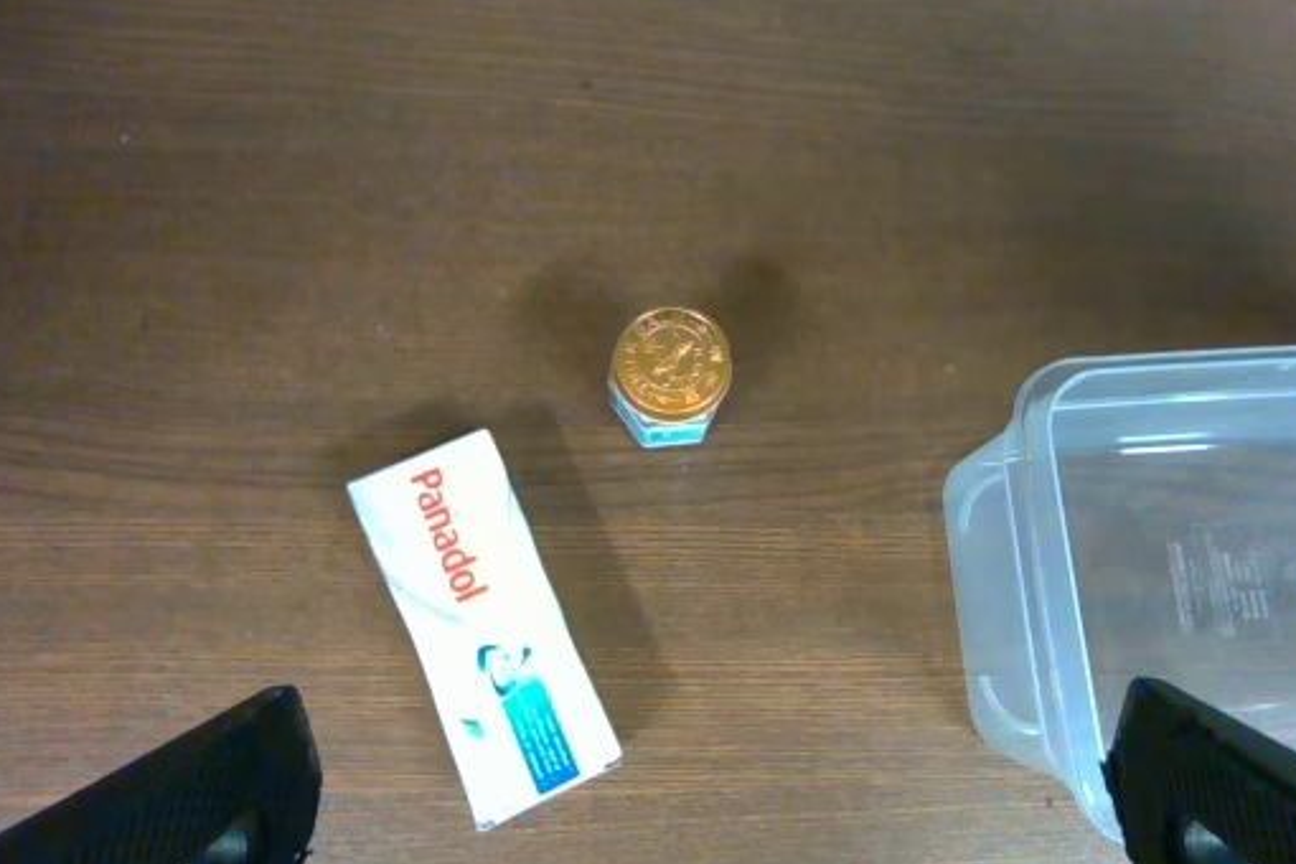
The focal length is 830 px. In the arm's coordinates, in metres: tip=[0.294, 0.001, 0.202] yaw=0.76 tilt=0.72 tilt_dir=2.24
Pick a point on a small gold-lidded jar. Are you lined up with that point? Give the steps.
Small gold-lidded jar: pixel (672, 357)
Going straight down, the gripper lands at: (669, 679)
Gap right in the image: about -0.004 m
Gap up in the image: about 0.105 m
Image right, in the arm's axes = (cos(yaw), sin(yaw)) = (cos(0.76), sin(0.76)) = (0.725, 0.689)
Image up, in the arm's axes = (-sin(yaw), cos(yaw)) = (-0.689, 0.725)
Move = gap right * image right + gap up * image up = -0.004 * (0.725, 0.689) + 0.105 * (-0.689, 0.725) = (-0.075, 0.073) m
Goal = tip + move = (0.294, 0.001) + (-0.075, 0.073) = (0.219, 0.074) m
Distance to move = sqrt((-0.075)^2 + 0.073^2) = 0.105 m
Lined up (within 0.02 m)? 0.105 >= 0.02, so no
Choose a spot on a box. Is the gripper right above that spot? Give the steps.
Box: pixel (440, 509)
Going straight down, the gripper lands at: (669, 679)
Gap right in the image: about -0.079 m
Gap up in the image: about 0.055 m
Image right, in the arm's axes = (cos(yaw), sin(yaw)) = (cos(0.76), sin(0.76)) = (0.725, 0.689)
Image up, in the arm's axes = (-sin(yaw), cos(yaw)) = (-0.689, 0.725)
Move = gap right * image right + gap up * image up = -0.079 * (0.725, 0.689) + 0.055 * (-0.689, 0.725) = (-0.095, -0.015) m
Goal = tip + move = (0.294, 0.001) + (-0.095, -0.015) = (0.199, -0.014) m
Distance to move = sqrt((-0.095)^2 + (-0.015)^2) = 0.096 m
Lined up (within 0.02 m)? 0.096 >= 0.02, so no
